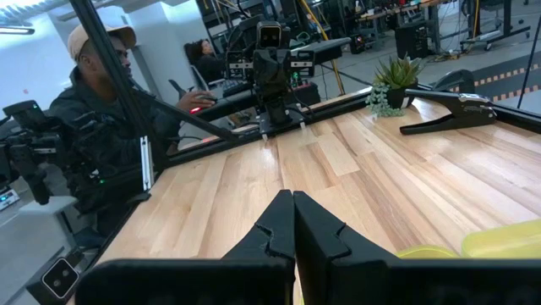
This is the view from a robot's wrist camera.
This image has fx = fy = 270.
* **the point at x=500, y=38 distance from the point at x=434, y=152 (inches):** 178.8
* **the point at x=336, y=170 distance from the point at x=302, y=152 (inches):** 4.9
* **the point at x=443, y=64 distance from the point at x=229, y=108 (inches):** 142.5
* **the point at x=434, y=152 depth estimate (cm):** 43.7
